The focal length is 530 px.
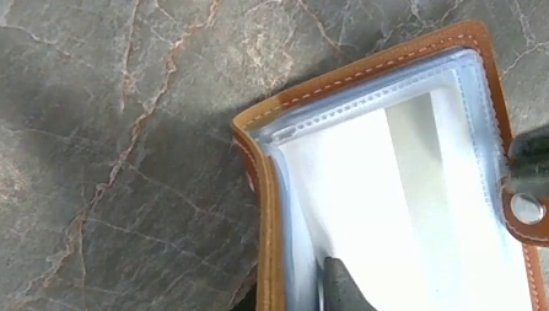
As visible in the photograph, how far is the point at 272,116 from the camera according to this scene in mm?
141

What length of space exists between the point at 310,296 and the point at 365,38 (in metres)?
0.077

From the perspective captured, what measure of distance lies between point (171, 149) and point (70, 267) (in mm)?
40

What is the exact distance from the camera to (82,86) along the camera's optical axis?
13.1cm

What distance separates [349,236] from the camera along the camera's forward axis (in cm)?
14.6

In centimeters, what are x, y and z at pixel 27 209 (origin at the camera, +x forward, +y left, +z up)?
(13.3, 6.0, -1.3)

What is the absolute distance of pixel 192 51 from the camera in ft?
0.451

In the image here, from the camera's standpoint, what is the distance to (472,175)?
146mm

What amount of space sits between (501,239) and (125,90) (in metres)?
0.113

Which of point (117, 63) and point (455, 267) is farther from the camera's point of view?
point (455, 267)

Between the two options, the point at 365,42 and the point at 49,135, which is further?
the point at 365,42

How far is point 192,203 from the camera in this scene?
0.146 metres

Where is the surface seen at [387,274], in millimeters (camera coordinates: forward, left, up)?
(151, -33, -35)

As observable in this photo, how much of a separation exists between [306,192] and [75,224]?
0.195ft

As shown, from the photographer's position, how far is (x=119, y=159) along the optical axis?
137mm

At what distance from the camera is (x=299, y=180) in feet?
0.457

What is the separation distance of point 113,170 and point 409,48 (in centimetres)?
8.5

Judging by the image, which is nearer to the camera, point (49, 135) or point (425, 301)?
point (49, 135)

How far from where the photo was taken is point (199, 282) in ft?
0.497

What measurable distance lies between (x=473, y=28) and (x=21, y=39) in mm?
116

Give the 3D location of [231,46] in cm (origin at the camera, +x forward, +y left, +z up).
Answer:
(14.1, 1.1, 2.8)
